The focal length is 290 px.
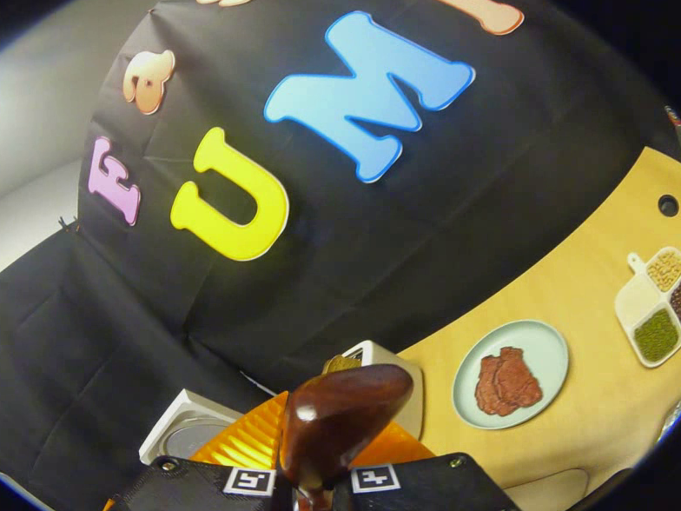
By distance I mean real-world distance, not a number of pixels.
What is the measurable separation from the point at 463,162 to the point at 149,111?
30.30 inches

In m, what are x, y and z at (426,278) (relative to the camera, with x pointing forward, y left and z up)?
(0.594, -0.192, -0.055)

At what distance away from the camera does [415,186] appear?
0.505 m

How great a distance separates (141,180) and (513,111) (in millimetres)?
912

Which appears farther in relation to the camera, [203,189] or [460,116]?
[203,189]

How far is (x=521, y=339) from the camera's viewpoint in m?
0.379

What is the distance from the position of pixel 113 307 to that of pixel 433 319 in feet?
3.272

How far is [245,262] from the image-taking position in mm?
663

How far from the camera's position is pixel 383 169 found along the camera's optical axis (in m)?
0.505

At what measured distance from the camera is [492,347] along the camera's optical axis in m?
0.421

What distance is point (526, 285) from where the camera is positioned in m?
0.467

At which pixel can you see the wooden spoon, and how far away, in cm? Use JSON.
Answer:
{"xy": [334, 421], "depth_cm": 5.4}

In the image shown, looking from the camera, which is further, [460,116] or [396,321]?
[396,321]

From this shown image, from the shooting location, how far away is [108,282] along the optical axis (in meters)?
0.695

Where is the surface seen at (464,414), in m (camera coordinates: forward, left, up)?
(0.350, -0.210, -0.281)

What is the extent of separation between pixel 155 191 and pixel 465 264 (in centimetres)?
80.1

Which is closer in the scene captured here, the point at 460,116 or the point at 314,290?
the point at 460,116

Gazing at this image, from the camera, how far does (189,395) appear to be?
32.5 centimetres
